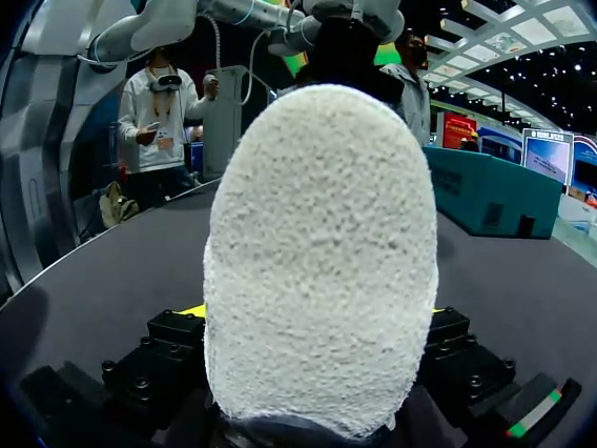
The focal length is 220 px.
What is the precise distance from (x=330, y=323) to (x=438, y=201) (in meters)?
0.505

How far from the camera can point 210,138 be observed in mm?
4714

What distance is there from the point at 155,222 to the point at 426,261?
0.391 metres

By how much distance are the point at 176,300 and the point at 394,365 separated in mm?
173

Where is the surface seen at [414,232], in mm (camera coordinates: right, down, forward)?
(29, 2, 51)

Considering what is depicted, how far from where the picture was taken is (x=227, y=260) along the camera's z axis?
5.4 cm

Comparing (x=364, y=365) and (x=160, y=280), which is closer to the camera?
(x=364, y=365)

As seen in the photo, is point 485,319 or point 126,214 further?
point 126,214

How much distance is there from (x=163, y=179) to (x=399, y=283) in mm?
1302

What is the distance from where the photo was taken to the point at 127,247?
0.779ft

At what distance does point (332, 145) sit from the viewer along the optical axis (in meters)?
0.051

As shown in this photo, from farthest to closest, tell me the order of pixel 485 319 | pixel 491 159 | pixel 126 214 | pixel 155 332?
pixel 126 214 > pixel 491 159 > pixel 485 319 > pixel 155 332

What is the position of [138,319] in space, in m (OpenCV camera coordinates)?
(-0.127, 0.075, 0.131)

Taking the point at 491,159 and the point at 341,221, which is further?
the point at 491,159

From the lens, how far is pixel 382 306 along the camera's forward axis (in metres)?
0.048

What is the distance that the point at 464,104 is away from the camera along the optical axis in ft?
17.352

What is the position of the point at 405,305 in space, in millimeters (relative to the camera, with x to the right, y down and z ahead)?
(27, 21, 49)

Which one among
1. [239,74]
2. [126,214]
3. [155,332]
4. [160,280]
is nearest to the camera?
[155,332]

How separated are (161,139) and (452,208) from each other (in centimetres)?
127.6

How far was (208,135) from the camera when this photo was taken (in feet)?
15.340

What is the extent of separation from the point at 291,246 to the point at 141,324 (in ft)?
0.520

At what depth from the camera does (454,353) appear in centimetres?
5.2

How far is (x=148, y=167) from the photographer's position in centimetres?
97.0
